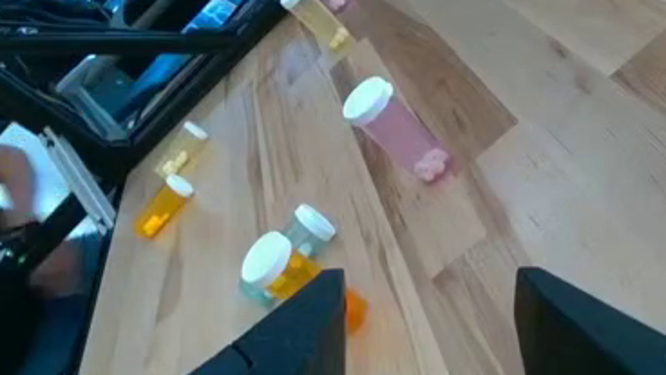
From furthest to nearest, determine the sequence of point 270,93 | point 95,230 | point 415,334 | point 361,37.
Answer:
point 95,230, point 270,93, point 361,37, point 415,334

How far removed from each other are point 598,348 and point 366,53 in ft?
1.393

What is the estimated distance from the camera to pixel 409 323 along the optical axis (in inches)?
10.52

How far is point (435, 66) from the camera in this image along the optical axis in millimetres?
386

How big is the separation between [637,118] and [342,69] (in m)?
0.285

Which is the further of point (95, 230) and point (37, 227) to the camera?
point (37, 227)

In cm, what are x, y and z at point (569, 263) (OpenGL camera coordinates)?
(9.4, -3.0, -22.3)

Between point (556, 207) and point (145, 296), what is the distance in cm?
37.0

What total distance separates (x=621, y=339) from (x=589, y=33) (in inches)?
10.27

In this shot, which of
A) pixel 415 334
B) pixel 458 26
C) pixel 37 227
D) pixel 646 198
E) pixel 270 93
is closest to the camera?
pixel 646 198

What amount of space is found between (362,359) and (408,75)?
8.19 inches

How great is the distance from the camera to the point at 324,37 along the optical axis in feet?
1.796

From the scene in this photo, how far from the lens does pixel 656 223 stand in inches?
8.11

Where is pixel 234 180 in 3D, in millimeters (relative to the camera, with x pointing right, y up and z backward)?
(-84, 6, -514)

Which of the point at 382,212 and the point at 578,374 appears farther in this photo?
the point at 382,212

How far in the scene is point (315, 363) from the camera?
7.5 cm

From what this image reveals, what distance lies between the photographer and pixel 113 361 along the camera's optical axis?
473 millimetres

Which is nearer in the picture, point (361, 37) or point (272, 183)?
point (272, 183)

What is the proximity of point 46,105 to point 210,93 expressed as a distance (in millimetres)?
192

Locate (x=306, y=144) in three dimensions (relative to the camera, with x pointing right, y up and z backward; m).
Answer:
(-0.019, 0.033, -0.453)

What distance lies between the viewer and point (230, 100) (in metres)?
0.652

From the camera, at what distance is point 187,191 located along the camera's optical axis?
1.849 ft

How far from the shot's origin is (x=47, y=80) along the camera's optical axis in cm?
75.6
